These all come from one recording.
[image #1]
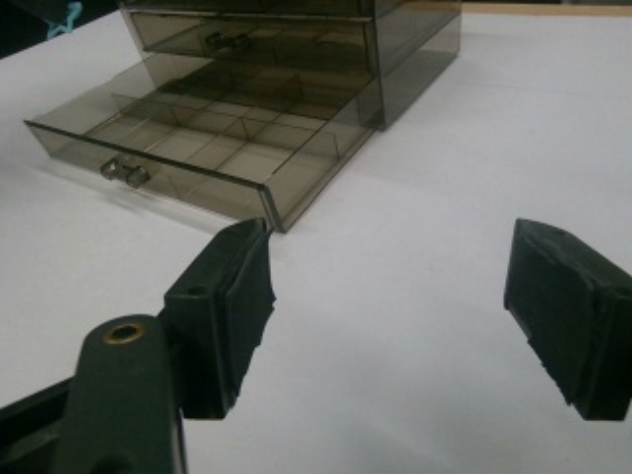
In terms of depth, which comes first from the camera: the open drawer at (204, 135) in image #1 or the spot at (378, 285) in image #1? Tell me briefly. Going with the spot at (378, 285) in image #1.
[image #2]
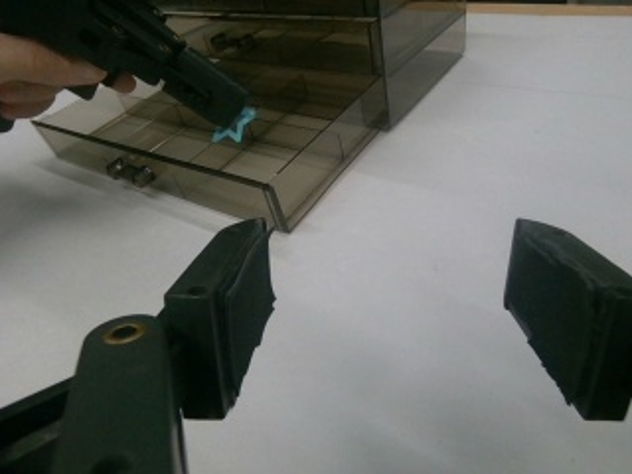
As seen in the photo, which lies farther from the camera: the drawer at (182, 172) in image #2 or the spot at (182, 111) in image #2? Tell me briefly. Probably the spot at (182, 111) in image #2.
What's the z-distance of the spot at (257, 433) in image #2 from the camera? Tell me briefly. It's about 150 millimetres away.
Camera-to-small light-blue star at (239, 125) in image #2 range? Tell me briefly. About 250 millimetres from the camera.
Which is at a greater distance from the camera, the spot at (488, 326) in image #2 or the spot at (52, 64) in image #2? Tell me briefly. I'd go with the spot at (52, 64) in image #2.
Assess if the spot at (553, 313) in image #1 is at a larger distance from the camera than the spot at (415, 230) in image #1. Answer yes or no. No.
